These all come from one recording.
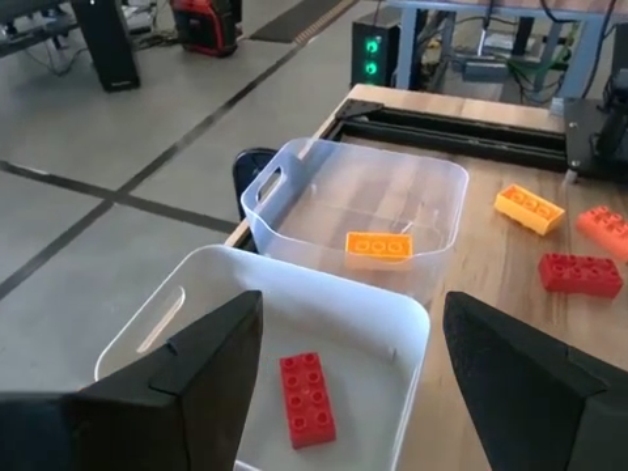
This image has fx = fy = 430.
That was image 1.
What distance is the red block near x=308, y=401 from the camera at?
0.300 m
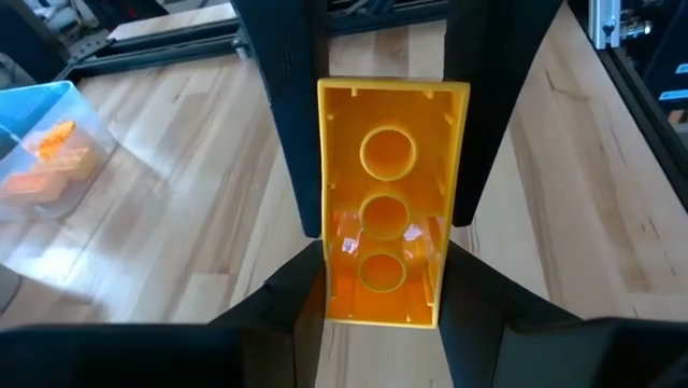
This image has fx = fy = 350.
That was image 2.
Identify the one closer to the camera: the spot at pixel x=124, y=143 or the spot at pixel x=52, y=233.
the spot at pixel x=52, y=233
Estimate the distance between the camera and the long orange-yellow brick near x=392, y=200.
0.084 m
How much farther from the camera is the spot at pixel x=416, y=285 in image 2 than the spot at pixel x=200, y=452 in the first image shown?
0.030 m
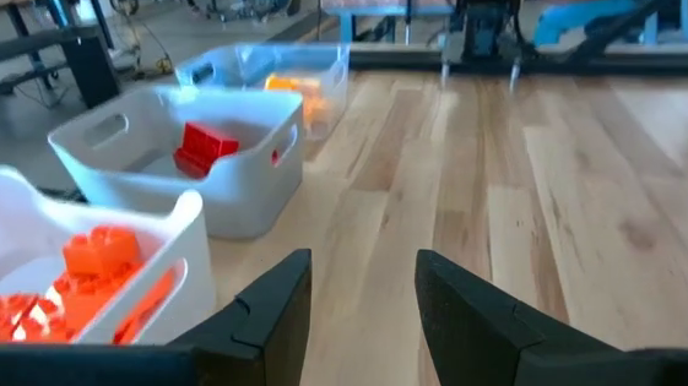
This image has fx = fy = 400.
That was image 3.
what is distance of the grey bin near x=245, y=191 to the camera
0.295 m
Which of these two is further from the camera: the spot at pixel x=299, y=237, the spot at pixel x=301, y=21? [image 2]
the spot at pixel x=299, y=237
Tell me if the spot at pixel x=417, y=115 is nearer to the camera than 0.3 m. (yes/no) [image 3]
no
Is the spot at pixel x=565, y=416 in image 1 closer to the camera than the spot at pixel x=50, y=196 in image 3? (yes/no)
yes
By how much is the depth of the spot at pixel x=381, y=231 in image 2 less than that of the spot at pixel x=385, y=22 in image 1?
2.113 m
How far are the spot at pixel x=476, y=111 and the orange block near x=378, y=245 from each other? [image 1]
0.367 m
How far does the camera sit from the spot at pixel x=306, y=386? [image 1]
0.308 m
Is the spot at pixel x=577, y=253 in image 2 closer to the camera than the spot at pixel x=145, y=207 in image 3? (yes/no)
yes
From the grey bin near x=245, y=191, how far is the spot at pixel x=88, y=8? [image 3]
4.218 m
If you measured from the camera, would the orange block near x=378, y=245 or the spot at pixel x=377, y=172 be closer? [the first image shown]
the orange block near x=378, y=245
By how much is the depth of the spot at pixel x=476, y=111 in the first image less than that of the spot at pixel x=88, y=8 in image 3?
2.840 m
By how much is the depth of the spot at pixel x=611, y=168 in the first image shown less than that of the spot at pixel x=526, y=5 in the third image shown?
0.112 m
